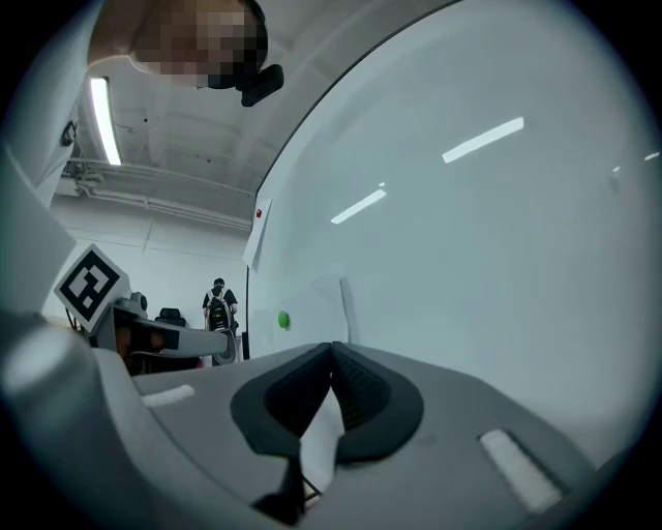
Operator: the depth at the sheet at column 319, row 307? Use centimeters.
Robot: Roughly 19.0 centimetres.
Operator: Of point column 215, row 240 and point column 380, row 326, which lies nearer to the camera?
Robot: Point column 380, row 326.
Operator: Which of point column 383, row 157 and point column 224, row 149 is the camera farther from?
Robot: Point column 224, row 149.
Operator: What's the depth to point column 277, row 297? Use centimeters.
Robot: Roughly 29.3 centimetres.
Operator: i need the depth for point column 361, row 337
Use centimeters.
Robot: Roughly 13.8 centimetres.
Operator: Report the point-to-point distance between the sheet at column 319, row 307 and point column 383, row 157. Use centimeters.
Robot: Roughly 18.3 centimetres.
Operator: What's the distance from my viewpoint to point column 209, row 159? Use centimeters.
Robot: Roughly 214.0 centimetres.
